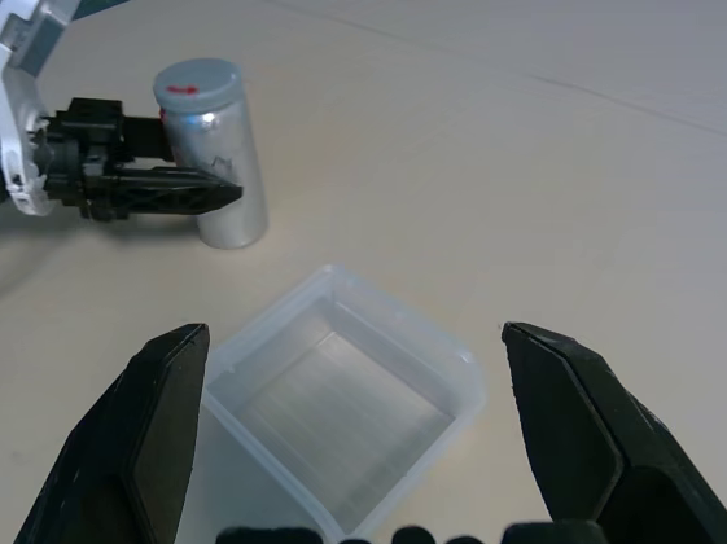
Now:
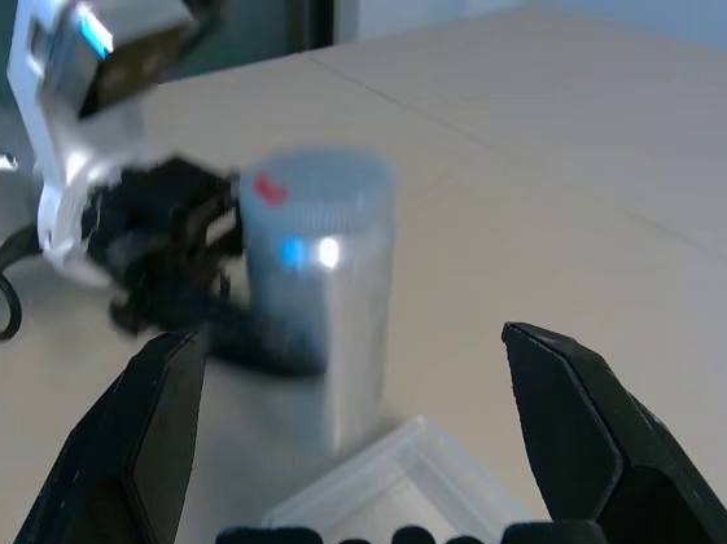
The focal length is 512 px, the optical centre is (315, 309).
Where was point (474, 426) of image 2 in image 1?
[389, 289]
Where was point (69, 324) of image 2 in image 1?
out of view
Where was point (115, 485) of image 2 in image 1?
on the gripper
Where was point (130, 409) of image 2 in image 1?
on the gripper
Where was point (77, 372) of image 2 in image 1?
out of view
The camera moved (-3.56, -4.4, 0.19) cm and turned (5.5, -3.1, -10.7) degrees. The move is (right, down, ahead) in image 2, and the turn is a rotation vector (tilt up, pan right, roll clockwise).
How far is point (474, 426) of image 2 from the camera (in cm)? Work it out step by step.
Match in image 1: (389, 289)
Lens distortion: small
Corrected for the turn = (389, 289) rotated by (-5.5, 3.1, 10.7) degrees = (415, 355)
Disparity in y = 355 − 426 = -71 px
Pixels from centre = 355 − 309 = 46 px
Depth = (focal length × move down − pixels from centre × move ahead) ÷ disparity = (512 × (-4.4) − 46 × 0.19) ÷ (-71) = (-2252.8 − 8.74) ÷ (-71) = -2261.54 ÷ (-71) = 31.9 cm
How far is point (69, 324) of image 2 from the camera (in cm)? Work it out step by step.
Match in image 1: out of view, so can't triangulate
Depth ≈ 38.9 cm
